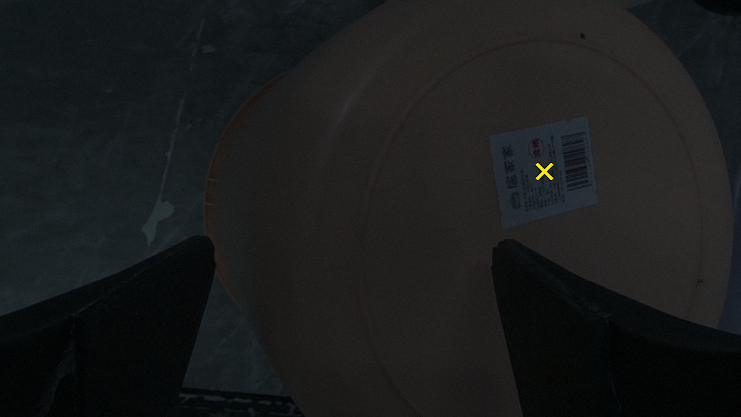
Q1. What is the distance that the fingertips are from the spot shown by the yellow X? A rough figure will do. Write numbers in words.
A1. Three inches.

